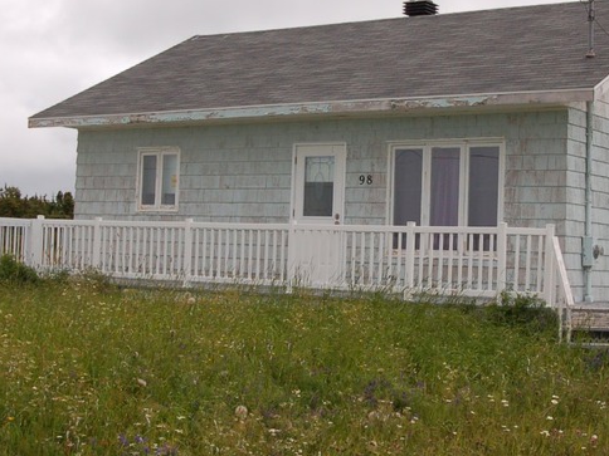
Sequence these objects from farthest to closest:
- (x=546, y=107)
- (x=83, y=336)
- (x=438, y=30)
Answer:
(x=438, y=30) > (x=546, y=107) > (x=83, y=336)

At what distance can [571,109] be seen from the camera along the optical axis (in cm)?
1564

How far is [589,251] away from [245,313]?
576 centimetres

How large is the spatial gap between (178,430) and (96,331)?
10.2ft

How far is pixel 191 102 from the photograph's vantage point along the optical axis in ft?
61.7

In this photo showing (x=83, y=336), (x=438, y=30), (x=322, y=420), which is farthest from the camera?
(x=438, y=30)

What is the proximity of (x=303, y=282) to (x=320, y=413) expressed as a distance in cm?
691

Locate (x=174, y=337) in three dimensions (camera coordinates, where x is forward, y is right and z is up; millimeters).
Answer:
(10632, -1173, -989)

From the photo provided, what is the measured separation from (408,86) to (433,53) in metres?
2.21

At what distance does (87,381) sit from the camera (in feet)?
30.3

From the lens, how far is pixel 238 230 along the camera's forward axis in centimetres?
1673

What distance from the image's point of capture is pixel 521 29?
62.4 feet

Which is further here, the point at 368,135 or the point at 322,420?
the point at 368,135

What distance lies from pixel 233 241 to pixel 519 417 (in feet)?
26.3

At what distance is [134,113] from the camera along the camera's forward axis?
19.1 m

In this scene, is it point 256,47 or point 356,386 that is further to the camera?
point 256,47

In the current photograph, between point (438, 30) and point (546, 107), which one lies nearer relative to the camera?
point (546, 107)

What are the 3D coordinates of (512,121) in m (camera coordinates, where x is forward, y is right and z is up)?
(16.09, 2.92, 1.50)

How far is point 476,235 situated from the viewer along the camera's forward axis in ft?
49.1

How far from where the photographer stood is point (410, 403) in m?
9.65

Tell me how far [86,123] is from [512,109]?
7.55 metres

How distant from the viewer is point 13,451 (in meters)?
7.78

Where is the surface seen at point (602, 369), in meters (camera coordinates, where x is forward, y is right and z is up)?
(11.87, 3.07, -1.47)
